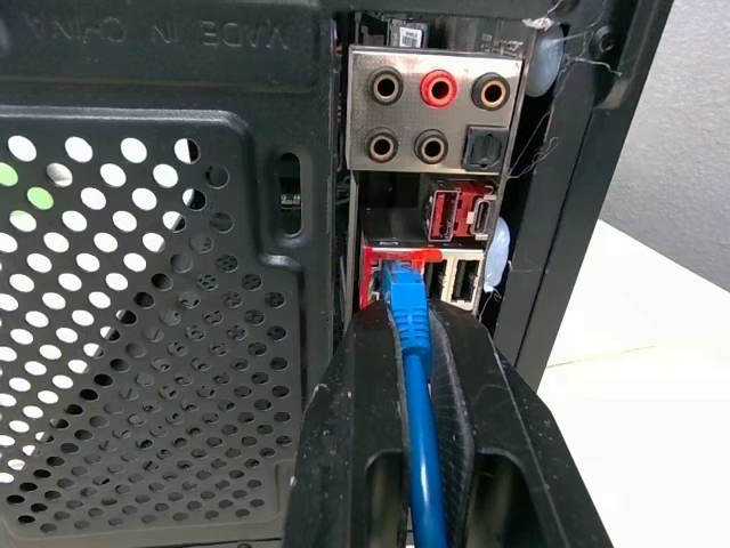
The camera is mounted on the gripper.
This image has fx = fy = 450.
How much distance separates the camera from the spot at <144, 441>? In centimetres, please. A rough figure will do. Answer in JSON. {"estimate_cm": 14}
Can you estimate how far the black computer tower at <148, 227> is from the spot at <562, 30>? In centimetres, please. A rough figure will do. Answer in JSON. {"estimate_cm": 10}
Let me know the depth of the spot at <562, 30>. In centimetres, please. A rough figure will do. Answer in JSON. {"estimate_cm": 10}
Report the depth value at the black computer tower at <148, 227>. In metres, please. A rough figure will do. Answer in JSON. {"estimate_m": 0.11}
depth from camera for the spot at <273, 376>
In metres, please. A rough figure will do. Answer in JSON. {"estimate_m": 0.13}
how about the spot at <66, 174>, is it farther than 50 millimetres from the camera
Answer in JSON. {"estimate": true}
